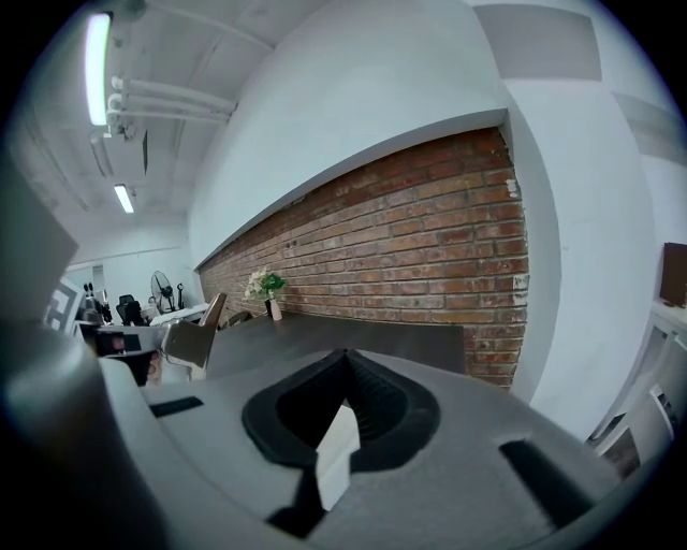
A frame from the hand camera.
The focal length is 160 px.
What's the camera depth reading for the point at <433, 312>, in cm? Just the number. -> 56.9
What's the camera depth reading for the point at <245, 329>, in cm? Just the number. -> 83.4
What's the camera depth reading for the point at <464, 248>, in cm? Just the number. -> 47.7
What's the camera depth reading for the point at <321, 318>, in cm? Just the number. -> 86.5
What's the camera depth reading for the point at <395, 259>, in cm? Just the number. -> 62.6
